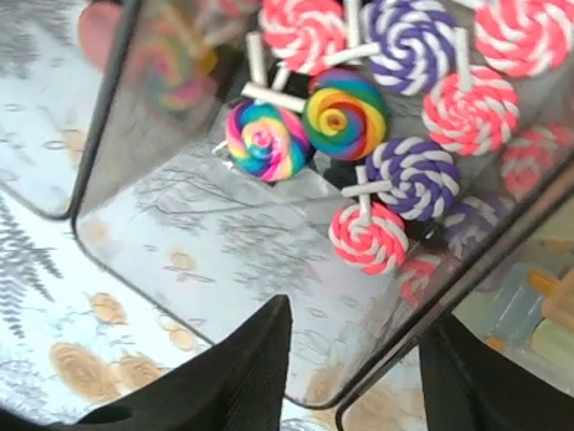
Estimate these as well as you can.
the spot at pixel column 161, row 337 or the spot at pixel column 346, row 355 farther away	the spot at pixel column 161, row 337
camera depth of the spot at pixel column 19, row 112	9.0 inches
straight-line distance the spot at pixel column 303, row 47 to the spot at pixel column 262, row 240	3.0 inches
foreground pick, the spot at pixel column 303, row 47 vs the spot at pixel column 46, row 27	the spot at pixel column 303, row 47
d(the spot at pixel column 161, row 337, the spot at pixel column 46, row 27)	5.1 inches
line length the spot at pixel column 224, row 158 to the spot at pixel column 19, row 112	3.4 inches
